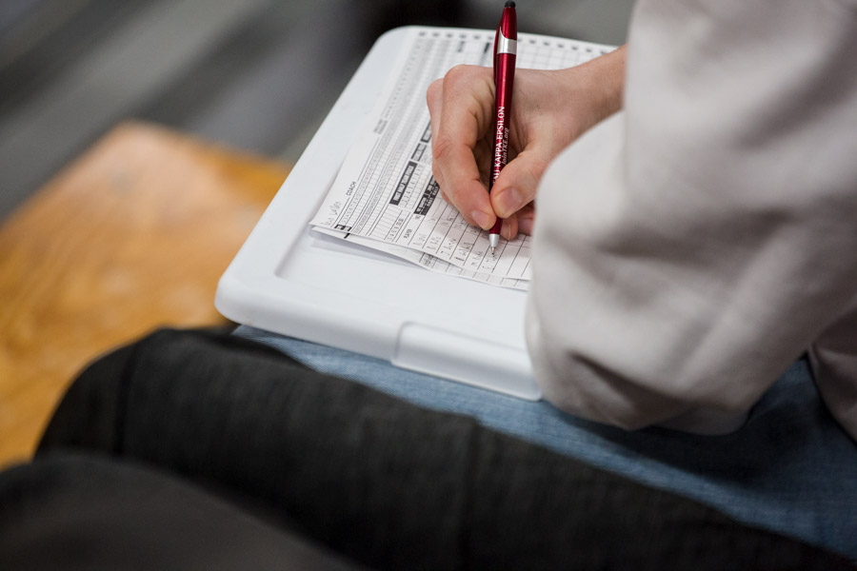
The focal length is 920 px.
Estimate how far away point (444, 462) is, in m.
0.430
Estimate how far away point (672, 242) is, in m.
0.418
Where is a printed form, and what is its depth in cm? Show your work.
Position in the image: (404, 162)
Edge pixels: (392, 253), (481, 30)
Apparent span = sqrt((481 - 392)**2 + (253 - 30)**2) = 240 px
True span ~ 15.5 cm
Distance = focal length * true span / apparent span = 920 * 15.5 / 240 = 59.4 cm
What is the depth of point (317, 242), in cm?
57.0
